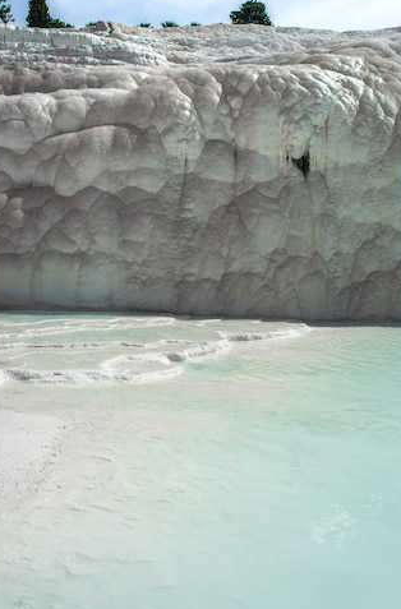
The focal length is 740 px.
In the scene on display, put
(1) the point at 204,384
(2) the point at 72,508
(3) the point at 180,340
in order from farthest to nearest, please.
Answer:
1. (3) the point at 180,340
2. (1) the point at 204,384
3. (2) the point at 72,508

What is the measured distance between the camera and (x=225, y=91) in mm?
6518

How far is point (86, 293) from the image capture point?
6.33 meters

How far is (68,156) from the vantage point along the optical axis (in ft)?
21.1

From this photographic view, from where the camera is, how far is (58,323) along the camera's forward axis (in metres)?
5.44

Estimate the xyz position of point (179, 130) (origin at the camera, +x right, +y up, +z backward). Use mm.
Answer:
(-181, 1492, -6360)

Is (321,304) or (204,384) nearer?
(204,384)

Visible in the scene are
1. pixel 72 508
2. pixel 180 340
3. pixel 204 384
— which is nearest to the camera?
pixel 72 508

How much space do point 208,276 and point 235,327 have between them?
2.87ft

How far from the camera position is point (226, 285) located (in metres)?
6.28

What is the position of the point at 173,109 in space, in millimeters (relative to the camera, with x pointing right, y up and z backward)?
(-238, 1690, -6401)

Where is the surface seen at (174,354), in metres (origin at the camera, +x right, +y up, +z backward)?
(-0.15, -0.29, -4.32)

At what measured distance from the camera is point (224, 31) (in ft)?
46.2

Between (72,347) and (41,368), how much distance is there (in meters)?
0.65

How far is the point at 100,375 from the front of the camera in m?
3.72

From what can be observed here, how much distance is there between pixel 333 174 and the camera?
6.38 metres

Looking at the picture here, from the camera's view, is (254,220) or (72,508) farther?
(254,220)

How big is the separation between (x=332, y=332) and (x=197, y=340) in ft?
4.38

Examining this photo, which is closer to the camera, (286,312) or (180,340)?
(180,340)

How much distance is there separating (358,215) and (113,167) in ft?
7.02

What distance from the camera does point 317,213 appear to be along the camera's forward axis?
632 centimetres

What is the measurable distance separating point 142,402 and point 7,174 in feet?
13.2

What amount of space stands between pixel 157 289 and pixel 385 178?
2.16m
